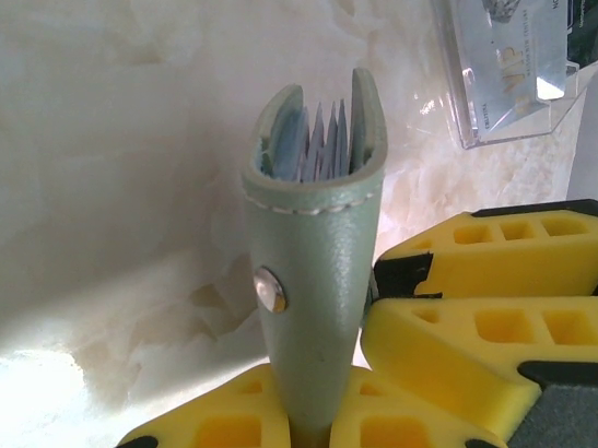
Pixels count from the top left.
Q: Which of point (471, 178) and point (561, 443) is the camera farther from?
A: point (471, 178)
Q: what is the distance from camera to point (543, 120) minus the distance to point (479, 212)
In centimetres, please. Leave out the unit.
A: 12
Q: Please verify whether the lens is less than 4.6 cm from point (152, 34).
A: no
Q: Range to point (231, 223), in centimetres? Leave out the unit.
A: 14
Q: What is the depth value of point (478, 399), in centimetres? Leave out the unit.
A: 8
